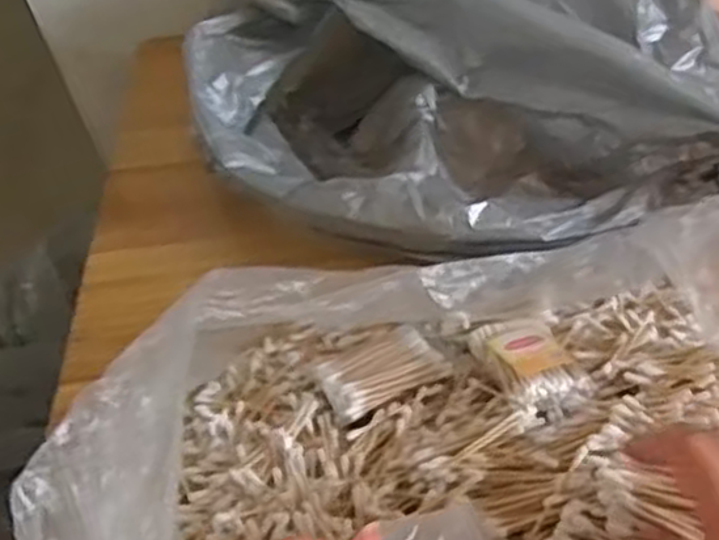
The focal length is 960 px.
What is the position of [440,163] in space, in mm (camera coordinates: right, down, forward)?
(68, -88, 784)

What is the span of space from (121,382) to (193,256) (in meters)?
0.394

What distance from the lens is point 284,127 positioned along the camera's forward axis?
903mm

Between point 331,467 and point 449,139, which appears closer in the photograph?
point 331,467

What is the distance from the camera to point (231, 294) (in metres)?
0.564

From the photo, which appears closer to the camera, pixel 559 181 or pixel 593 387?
pixel 593 387

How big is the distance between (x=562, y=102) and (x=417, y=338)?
0.802 feet

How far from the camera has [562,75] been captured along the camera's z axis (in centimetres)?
74.7

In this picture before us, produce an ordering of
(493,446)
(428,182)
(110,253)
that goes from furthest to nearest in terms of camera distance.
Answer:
(110,253)
(428,182)
(493,446)

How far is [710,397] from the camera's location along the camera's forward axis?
0.547 meters

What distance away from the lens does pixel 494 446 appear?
1.801ft

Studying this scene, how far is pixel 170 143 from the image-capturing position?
924 millimetres

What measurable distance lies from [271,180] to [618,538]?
0.391 m

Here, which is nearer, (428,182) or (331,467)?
(331,467)

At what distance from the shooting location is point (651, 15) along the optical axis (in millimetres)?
781

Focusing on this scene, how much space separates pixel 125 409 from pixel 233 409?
0.618 feet

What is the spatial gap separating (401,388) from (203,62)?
1.218ft

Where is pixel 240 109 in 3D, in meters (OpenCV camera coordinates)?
(-0.102, -0.141, 0.848)

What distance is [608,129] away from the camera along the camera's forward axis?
0.744 meters

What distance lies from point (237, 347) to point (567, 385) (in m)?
0.255

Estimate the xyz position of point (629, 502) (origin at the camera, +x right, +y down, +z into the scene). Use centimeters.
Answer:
(13.8, 11.8, 48.5)

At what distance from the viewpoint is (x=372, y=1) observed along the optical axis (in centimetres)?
80.5

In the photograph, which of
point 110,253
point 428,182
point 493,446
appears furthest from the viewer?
point 110,253
